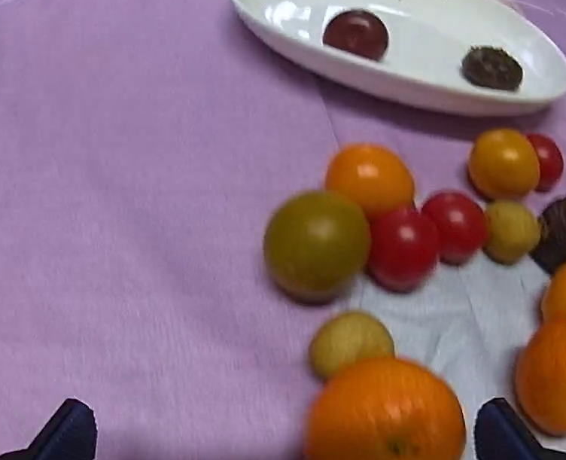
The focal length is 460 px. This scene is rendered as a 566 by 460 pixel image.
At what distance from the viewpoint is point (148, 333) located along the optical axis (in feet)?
0.504

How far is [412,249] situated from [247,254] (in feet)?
0.207

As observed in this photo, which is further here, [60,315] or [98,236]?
[98,236]

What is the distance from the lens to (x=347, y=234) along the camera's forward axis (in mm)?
155

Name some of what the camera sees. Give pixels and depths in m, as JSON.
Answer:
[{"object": "white oval plate", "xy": [442, 95], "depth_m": 0.224}, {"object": "dark red fruit", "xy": [354, 35], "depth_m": 0.245}, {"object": "large orange", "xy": [385, 434], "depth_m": 0.102}, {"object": "dark brown bristly fruit", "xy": [492, 68], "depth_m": 0.268}]

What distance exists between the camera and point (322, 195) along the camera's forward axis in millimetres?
162

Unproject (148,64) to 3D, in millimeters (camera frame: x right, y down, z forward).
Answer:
(-82, -103, 265)

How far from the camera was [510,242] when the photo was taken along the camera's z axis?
184 mm

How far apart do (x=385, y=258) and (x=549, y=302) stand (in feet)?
0.240

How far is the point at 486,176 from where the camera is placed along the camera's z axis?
207 mm

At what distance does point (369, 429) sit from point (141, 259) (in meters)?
0.110

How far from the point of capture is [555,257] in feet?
0.612

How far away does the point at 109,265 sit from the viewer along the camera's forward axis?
0.170m

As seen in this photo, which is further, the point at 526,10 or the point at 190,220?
the point at 526,10

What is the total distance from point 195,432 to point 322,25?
0.287 m

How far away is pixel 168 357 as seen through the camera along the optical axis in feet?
0.488

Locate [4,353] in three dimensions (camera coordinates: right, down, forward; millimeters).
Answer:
(-101, 42, 141)

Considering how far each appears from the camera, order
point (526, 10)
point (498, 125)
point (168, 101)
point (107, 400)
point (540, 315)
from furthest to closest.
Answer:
point (526, 10) → point (498, 125) → point (168, 101) → point (540, 315) → point (107, 400)
